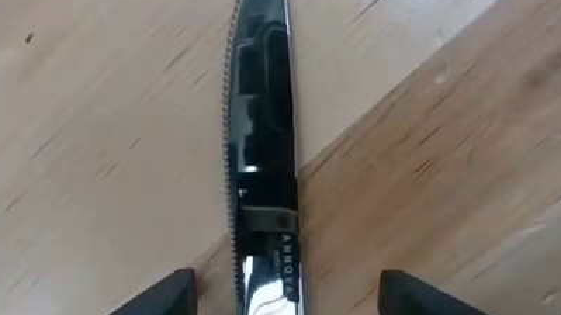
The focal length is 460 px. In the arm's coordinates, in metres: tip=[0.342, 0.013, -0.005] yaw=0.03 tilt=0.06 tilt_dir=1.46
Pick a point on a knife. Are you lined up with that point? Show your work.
Knife: at (265, 225)
Where the gripper would land: (298, 294)
Gap right in the image: about -0.008 m
Gap up in the image: about 0.020 m
Image right, in the arm's axes = (cos(yaw), sin(yaw)) = (cos(0.03), sin(0.03)) = (1.000, 0.030)
Image up, in the arm's axes = (-sin(yaw), cos(yaw)) = (-0.030, 1.000)
Move = gap right * image right + gap up * image up = -0.008 * (1.000, 0.030) + 0.020 * (-0.030, 1.000) = (-0.009, 0.020) m
Target = tip + move = (0.342, 0.013) + (-0.009, 0.020) = (0.333, 0.033) m
Distance to move = sqrt((-0.009)^2 + 0.020^2) = 0.022 m
Lined up (within 0.02 m)? 0.022 >= 0.02, so no
